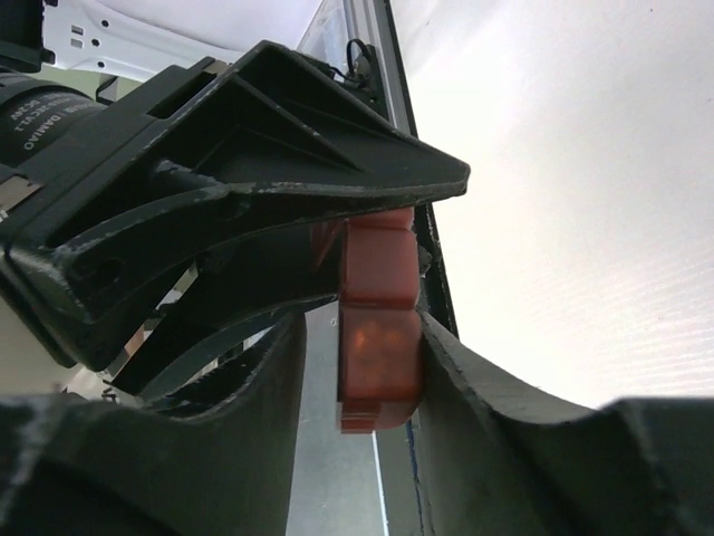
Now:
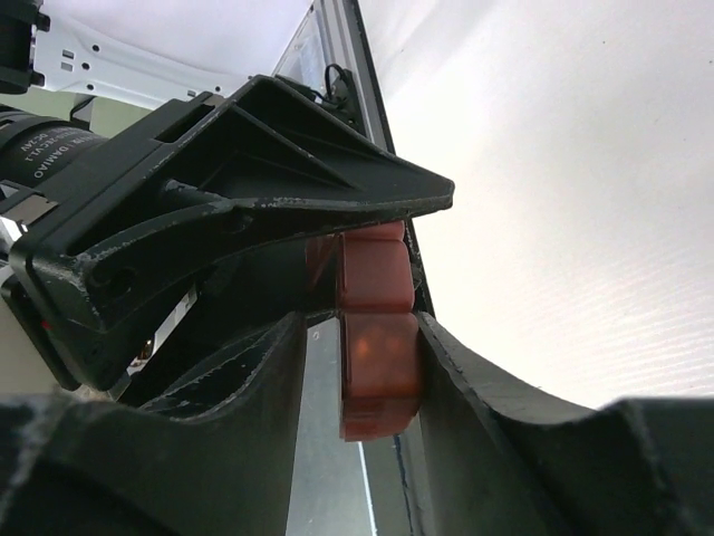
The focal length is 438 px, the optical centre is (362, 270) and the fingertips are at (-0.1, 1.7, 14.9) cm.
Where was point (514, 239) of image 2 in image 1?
[540, 229]
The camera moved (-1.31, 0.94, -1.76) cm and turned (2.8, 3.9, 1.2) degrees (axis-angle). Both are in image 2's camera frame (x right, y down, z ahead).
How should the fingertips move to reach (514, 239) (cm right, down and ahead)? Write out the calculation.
Match in image 1: (540, 229)
Lens distortion: small
Without the rotation = (540, 229) rotated by (-2.8, -3.9, -1.2) degrees = (505, 248)
Shift in x = 505 - 514 = -9 px, too small to triangulate
Depth by eye ≈ 35.9 cm
Right of the camera ≈ 12.6 cm
Down from the camera ≈ -2.6 cm
Offset = (right, down, depth) - fingertips = (12.6, -2.6, 35.9) - (-0.1, 1.7, 14.9) = (12.7, -4.3, 21.0) cm
If I closed now, would that point be between the fingertips? no
